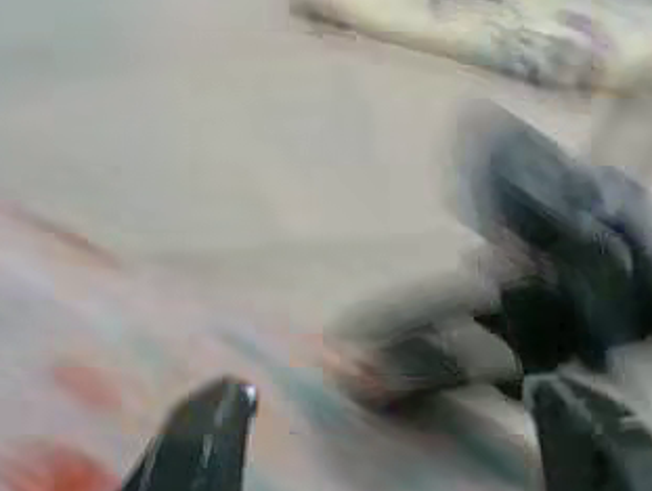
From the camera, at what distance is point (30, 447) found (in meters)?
0.33

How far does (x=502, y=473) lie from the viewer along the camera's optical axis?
1.179ft

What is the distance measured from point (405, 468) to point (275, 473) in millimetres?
54

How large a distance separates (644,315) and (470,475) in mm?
99

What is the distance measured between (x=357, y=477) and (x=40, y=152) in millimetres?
702

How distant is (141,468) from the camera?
8.5 cm

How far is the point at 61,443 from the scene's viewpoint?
0.34 meters

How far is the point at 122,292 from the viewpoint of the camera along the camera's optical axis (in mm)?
472

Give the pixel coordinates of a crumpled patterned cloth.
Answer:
(638, 15)

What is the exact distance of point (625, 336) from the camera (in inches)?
14.06

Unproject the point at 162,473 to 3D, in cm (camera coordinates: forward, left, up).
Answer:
(8.4, 1.6, -2.3)

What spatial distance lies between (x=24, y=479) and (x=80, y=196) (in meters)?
0.57

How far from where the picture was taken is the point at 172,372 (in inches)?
15.64

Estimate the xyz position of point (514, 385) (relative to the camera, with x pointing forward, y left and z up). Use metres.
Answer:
(0.376, -0.083, -0.062)

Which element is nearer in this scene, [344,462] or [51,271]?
[344,462]

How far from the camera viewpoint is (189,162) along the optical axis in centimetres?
93.2
